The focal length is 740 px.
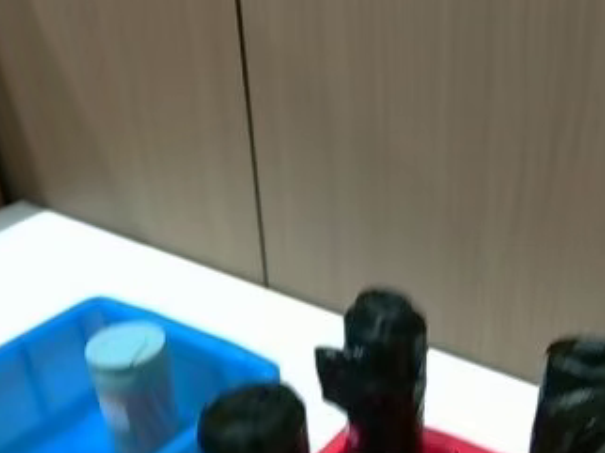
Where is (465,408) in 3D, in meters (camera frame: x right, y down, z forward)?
(0.117, 0.131, 0.516)

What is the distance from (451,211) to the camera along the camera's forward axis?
52.6 centimetres

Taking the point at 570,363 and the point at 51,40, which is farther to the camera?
the point at 51,40

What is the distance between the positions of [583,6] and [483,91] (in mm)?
80

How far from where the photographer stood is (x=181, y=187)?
0.704m

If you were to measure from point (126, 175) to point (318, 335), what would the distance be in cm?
26.9

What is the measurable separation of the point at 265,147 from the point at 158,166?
0.140 metres

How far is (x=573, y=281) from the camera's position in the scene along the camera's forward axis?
0.484m

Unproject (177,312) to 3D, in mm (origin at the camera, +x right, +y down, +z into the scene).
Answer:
(-109, 77, 655)

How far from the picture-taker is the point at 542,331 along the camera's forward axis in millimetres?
513

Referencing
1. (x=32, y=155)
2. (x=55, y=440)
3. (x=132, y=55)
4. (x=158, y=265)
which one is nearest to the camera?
(x=55, y=440)

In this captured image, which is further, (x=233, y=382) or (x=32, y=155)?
(x=32, y=155)

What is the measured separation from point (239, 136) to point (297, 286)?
0.138 m

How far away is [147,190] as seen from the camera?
0.736 m

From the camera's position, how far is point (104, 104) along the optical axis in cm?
72.5

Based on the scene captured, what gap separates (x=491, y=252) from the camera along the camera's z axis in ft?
1.697

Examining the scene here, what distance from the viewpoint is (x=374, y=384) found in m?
0.335

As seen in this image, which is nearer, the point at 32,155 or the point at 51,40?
the point at 51,40

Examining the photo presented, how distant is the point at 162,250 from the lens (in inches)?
29.90

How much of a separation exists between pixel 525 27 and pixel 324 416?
28.9 cm

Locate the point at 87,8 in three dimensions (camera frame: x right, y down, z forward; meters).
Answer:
(-0.187, -0.189, 0.686)

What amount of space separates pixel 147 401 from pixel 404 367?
19.5cm

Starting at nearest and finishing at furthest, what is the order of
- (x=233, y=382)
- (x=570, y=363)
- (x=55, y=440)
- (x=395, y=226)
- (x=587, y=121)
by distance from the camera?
(x=570, y=363) < (x=587, y=121) < (x=233, y=382) < (x=55, y=440) < (x=395, y=226)
